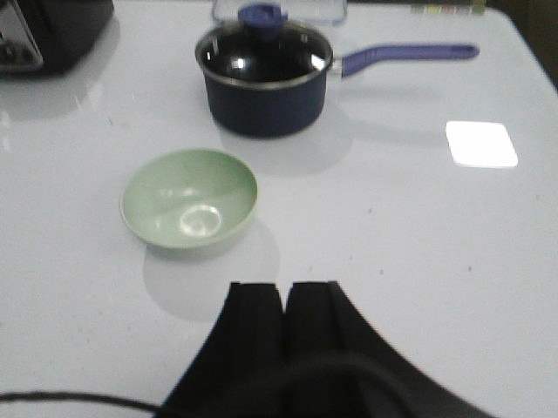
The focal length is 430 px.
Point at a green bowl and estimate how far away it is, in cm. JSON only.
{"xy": [191, 200], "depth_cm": 49.4}
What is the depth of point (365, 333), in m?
0.09
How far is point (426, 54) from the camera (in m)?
0.53
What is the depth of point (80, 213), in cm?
47.7
